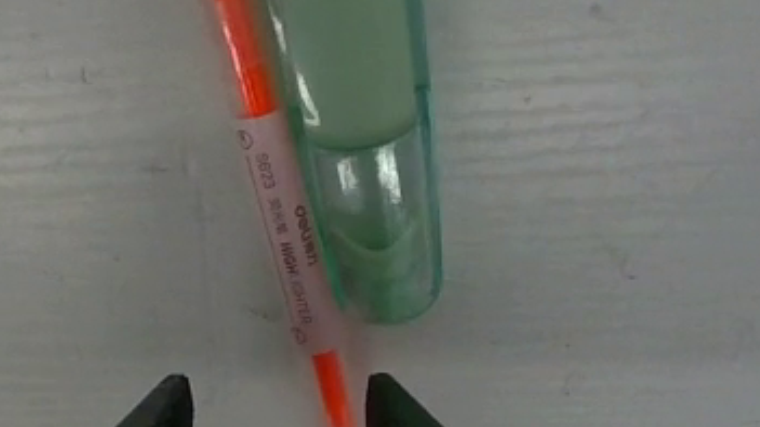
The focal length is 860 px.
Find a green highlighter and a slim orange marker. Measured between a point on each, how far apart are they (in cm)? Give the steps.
Green highlighter: at (354, 107), depth ~ 14.0 cm
Slim orange marker: at (276, 183), depth ~ 15.4 cm
Offset across the image ~ 1.7 cm
Depth offset = 15.4 - 14.0 = 1.4 cm
Straight-line distance = sqrt(offset across the image**2 + depth offset**2) = sqrt(1.7**2 + 1.4**2) = 2.2 cm
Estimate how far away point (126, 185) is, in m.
0.16
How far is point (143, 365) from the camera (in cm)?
17.9
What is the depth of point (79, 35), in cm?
15.0
